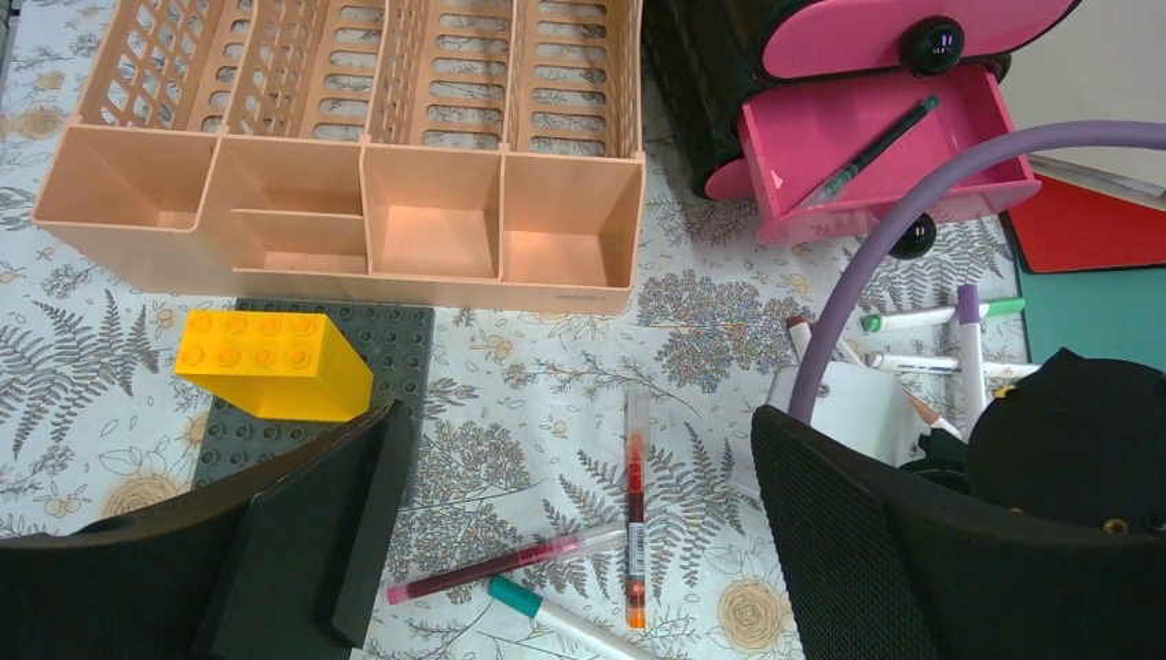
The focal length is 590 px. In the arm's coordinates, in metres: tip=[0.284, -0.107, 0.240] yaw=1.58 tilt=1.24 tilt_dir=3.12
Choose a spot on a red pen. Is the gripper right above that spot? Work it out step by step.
Red pen: at (637, 395)
Going straight down, the gripper lands at: (548, 501)
Offset right in the image ≈ 0.056 m
Offset up in the image ≈ 0.067 m
Image right, in the arm's axes = (cos(yaw), sin(yaw)) = (cos(1.58), sin(1.58)) = (-0.009, 1.000)
Image up, in the arm's axes = (-sin(yaw), cos(yaw)) = (-1.000, -0.009)
Move = offset right × image right + offset up × image up = 0.056 × (-0.009, 1.000) + 0.067 × (-1.000, -0.009) = (-0.068, 0.055) m
New position = tip + move = (0.284, -0.107) + (-0.068, 0.055) = (0.216, -0.052) m
Distance to move = √((-0.068)² + 0.055²) = 0.087 m
Lined up (within 0.02 m)? 0.087 ≥ 0.02, so no
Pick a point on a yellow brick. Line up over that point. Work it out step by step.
Yellow brick: at (277, 363)
Going straight down, the gripper lands at: (548, 501)
Offset right in the image ≈ -0.131 m
Offset up in the image ≈ 0.049 m
Image right, in the arm's axes = (cos(yaw), sin(yaw)) = (cos(1.58), sin(1.58)) = (-0.009, 1.000)
Image up, in the arm's axes = (-sin(yaw), cos(yaw)) = (-1.000, -0.009)
Move = offset right × image right + offset up × image up = -0.131 × (-0.009, 1.000) + 0.049 × (-1.000, -0.009) = (-0.048, -0.131) m
New position = tip + move = (0.284, -0.107) + (-0.048, -0.131) = (0.236, -0.238) m
Distance to move = √((-0.048)² + (-0.131)²) = 0.140 m
Lined up before the move (within 0.02 m)? 0.140 ≥ 0.02, so no
